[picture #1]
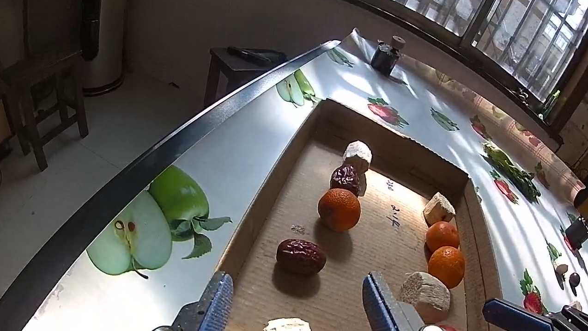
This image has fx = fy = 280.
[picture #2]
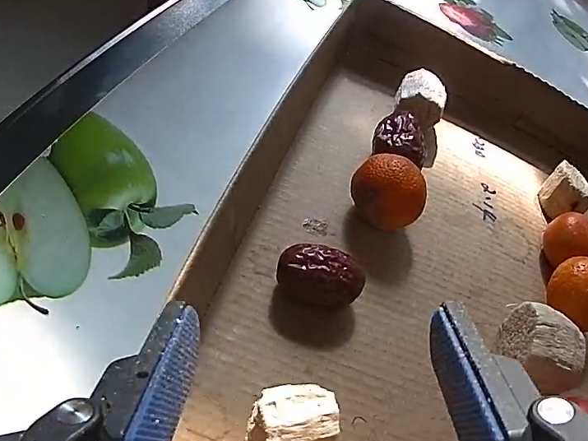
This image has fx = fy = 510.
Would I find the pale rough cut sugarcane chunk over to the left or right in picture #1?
right

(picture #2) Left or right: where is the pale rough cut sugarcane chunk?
right

